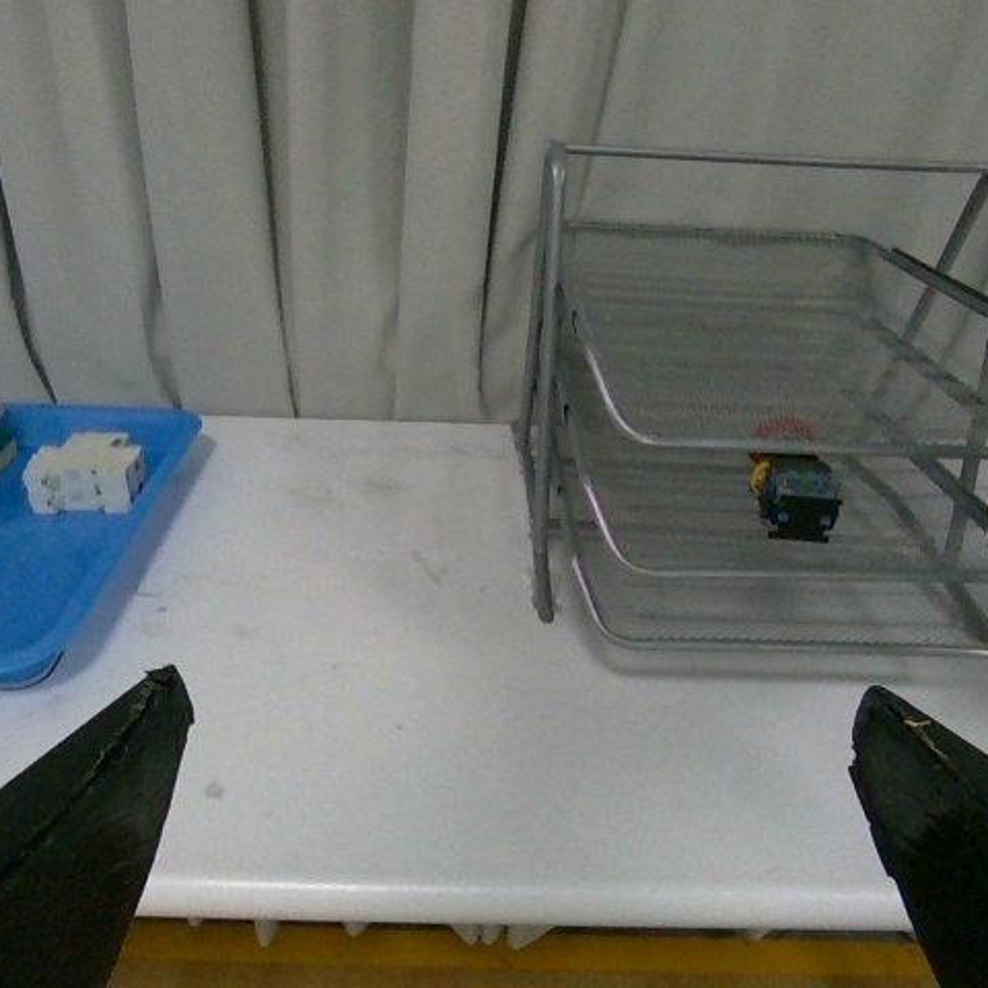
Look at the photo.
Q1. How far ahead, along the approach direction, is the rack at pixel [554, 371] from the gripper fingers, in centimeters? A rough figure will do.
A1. Still 40 cm.

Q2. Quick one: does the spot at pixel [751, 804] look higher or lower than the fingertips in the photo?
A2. In the photo, the spot at pixel [751, 804] appears lower than the fingertips.

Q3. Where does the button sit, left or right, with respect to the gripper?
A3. That's right.

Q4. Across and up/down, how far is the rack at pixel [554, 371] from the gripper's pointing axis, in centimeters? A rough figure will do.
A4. It's 7 cm right and 11 cm down in the gripper's frame.

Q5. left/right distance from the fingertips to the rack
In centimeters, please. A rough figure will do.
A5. 7 cm right, approximately.

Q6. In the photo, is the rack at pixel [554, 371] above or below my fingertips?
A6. The rack at pixel [554, 371] appears above the fingertips in the photo.

